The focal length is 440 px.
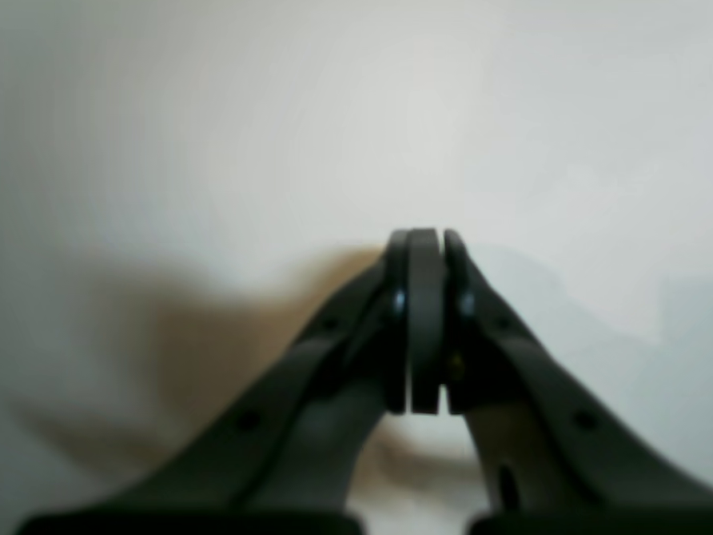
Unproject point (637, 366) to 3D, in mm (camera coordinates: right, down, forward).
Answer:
(99, 35, 139)

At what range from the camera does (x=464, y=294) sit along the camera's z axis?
9.2cm

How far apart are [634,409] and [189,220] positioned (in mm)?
196

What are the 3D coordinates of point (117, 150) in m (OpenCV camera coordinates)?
(-0.103, -0.051, 0.210)

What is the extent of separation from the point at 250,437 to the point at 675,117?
14.7cm

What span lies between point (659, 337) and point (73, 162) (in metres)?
0.252

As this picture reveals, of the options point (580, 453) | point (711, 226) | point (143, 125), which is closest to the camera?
point (580, 453)

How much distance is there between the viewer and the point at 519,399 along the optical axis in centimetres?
6.8

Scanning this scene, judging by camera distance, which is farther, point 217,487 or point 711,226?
point 711,226

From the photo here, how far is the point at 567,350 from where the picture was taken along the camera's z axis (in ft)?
0.489

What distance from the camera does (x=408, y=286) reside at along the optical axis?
98 millimetres

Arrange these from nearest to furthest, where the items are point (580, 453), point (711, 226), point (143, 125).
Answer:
point (580, 453) < point (711, 226) < point (143, 125)

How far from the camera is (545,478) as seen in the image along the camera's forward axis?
5.9cm

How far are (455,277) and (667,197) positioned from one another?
0.086 meters

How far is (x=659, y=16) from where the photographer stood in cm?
12.2

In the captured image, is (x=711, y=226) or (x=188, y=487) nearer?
(x=188, y=487)

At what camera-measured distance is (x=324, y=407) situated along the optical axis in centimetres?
7.5

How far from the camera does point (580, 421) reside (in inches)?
2.38

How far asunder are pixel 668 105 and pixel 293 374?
0.136 meters

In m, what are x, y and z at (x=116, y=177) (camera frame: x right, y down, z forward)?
(-0.104, -0.039, 0.211)

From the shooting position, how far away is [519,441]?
0.221ft

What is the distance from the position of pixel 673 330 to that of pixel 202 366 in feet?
0.633
